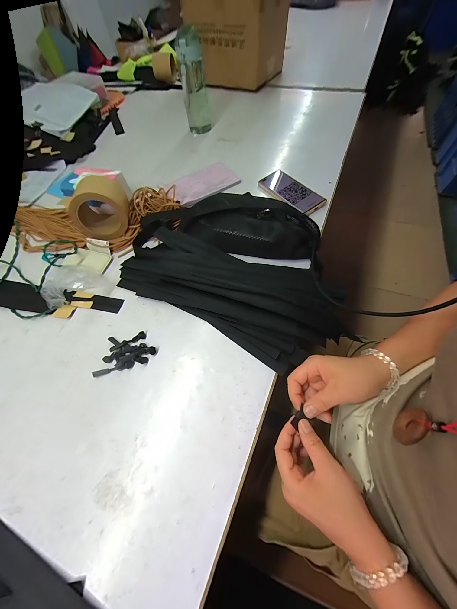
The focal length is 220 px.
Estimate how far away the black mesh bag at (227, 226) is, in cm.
45.7
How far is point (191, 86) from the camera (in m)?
0.60
